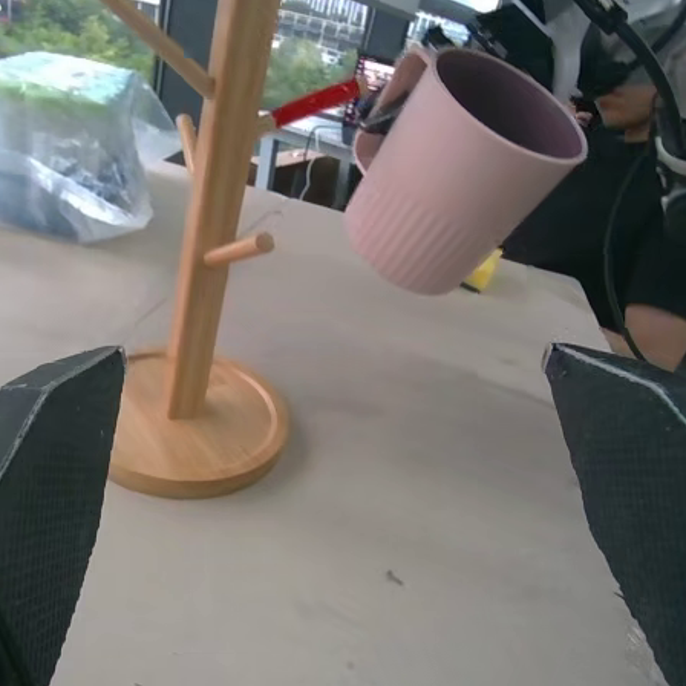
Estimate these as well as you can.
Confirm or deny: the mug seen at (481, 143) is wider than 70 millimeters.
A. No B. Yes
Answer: B
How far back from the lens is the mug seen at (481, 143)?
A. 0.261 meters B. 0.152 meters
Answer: A
